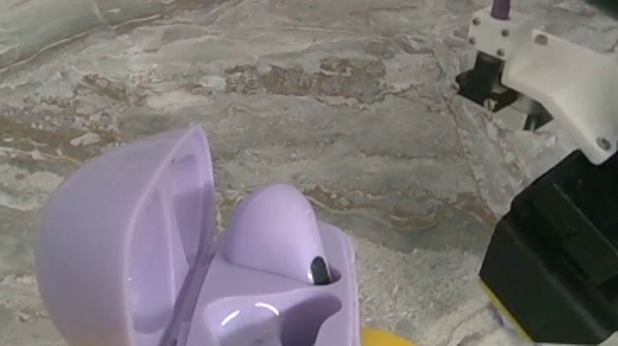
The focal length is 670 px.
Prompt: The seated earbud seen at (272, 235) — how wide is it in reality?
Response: Approximately 1.2 centimeters

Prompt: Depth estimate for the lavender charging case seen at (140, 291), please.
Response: Approximately 7.0 centimeters

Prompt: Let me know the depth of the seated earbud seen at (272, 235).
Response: Approximately 8.6 centimeters

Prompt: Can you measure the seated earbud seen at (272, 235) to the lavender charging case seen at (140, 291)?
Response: Approximately 2.2 centimeters

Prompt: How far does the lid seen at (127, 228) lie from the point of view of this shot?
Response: Approximately 6.6 centimeters

